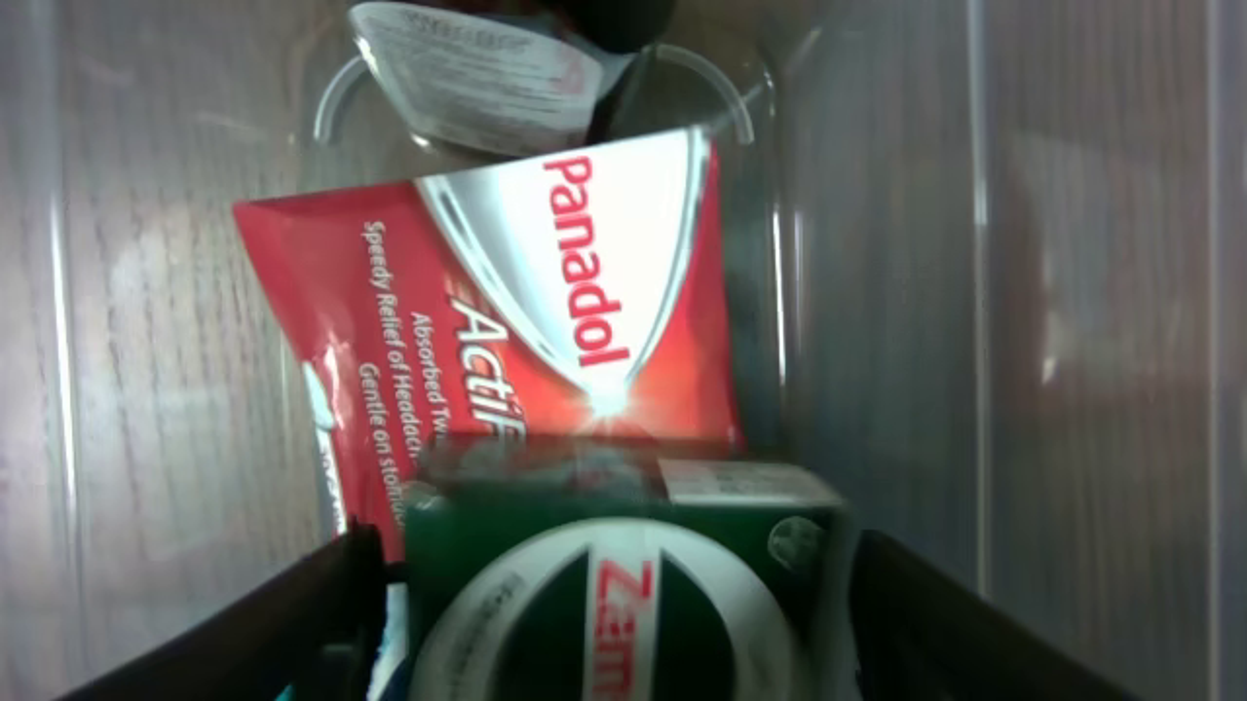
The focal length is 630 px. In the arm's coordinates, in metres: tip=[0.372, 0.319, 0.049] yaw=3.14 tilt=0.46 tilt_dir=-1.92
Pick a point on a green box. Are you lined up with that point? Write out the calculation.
Green box: pixel (624, 536)
Going straight down, the gripper lands at: (616, 579)
Gap right in the picture: about -0.002 m
Gap up in the picture: about 0.012 m
Picture right, in the arm's axes = (cos(yaw), sin(yaw)) = (cos(3.14), sin(3.14)) = (-1.000, 0.002)
Picture up, in the arm's axes = (-sin(yaw), cos(yaw)) = (-0.002, -1.000)
Move = gap right * picture right + gap up * picture up = -0.002 * (-1.000, 0.002) + 0.012 * (-0.002, -1.000) = (0.002, -0.012) m
Target = tip + move = (0.372, 0.319) + (0.002, -0.012) = (0.374, 0.307) m
Distance to move = sqrt(0.002^2 + (-0.012)^2) = 0.012 m
Lined up (within 0.02 m)? 0.012 < 0.02, so yes
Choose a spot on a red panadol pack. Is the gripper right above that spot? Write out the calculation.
Red panadol pack: pixel (564, 293)
Going straight down, the gripper lands at: (616, 579)
Gap right in the picture: about -0.007 m
Gap up in the picture: about 0.043 m
Picture right, in the arm's axes = (cos(yaw), sin(yaw)) = (cos(3.14), sin(3.14)) = (-1.000, 0.002)
Picture up, in the arm's axes = (-sin(yaw), cos(yaw)) = (-0.002, -1.000)
Move = gap right * picture right + gap up * picture up = -0.007 * (-1.000, 0.002) + 0.043 * (-0.002, -1.000) = (0.007, -0.043) m
Target = tip + move = (0.372, 0.319) + (0.007, -0.043) = (0.379, 0.276) m
Distance to move = sqrt(0.007^2 + (-0.043)^2) = 0.044 m
Lined up (within 0.02 m)? 0.044 >= 0.02, so no
